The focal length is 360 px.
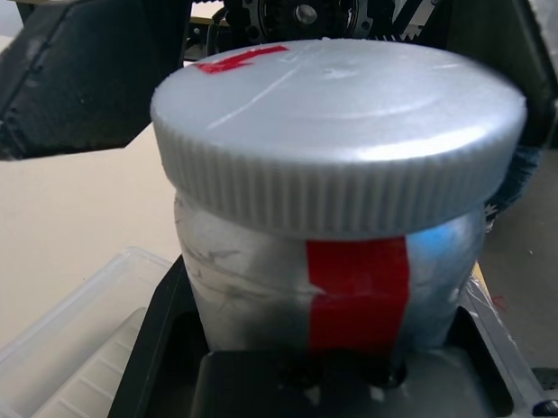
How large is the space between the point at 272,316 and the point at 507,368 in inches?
1.82

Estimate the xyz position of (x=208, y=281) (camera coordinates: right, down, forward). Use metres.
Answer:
(-0.013, 0.013, 0.065)

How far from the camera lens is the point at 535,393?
62mm

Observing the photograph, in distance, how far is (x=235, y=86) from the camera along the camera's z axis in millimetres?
62

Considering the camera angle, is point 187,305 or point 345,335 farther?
point 187,305

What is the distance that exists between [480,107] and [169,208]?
0.321m

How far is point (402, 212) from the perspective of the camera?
0.160 feet

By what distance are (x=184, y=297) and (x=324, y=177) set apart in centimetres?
5.6

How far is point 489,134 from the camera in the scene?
47mm

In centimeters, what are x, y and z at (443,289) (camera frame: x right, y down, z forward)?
(2.8, 1.4, 6.0)

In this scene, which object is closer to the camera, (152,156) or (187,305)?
(187,305)

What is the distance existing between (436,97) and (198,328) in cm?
6.9

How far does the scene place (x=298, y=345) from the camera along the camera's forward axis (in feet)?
0.205

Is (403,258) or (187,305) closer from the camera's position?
(403,258)

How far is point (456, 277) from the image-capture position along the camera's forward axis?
60 millimetres

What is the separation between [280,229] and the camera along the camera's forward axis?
52 mm

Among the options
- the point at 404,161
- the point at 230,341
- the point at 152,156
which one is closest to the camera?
the point at 404,161

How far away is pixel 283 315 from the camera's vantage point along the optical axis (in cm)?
6.0

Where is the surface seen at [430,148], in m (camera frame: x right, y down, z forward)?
(0.020, -0.008, 0.046)

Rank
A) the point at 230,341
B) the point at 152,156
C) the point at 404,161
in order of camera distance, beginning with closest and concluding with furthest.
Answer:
the point at 404,161 < the point at 230,341 < the point at 152,156

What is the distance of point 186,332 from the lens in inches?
3.27

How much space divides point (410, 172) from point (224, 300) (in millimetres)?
39
